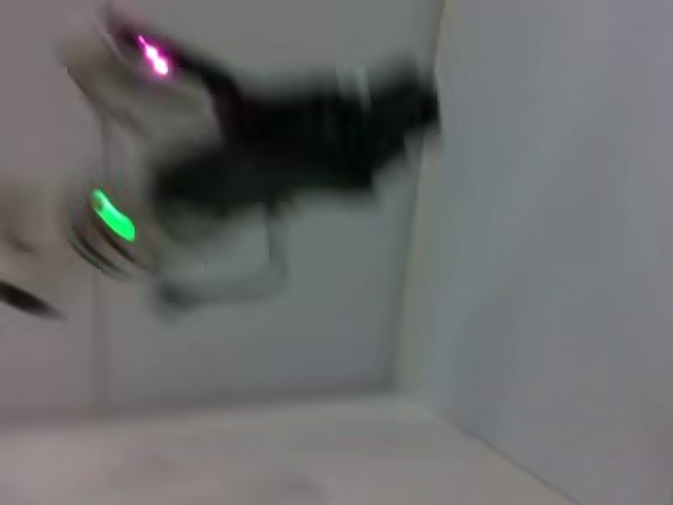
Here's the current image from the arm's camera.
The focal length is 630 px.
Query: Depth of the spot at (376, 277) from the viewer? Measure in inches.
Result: 28.6 inches
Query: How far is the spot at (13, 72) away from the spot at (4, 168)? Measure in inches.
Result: 3.2 inches
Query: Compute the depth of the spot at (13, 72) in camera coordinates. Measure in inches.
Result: 20.9 inches
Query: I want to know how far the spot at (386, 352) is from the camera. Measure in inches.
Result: 29.8 inches
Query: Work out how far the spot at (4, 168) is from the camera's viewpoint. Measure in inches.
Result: 21.3 inches
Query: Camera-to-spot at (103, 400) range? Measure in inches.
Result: 24.2 inches
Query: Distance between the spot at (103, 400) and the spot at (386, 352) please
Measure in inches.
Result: 12.4 inches
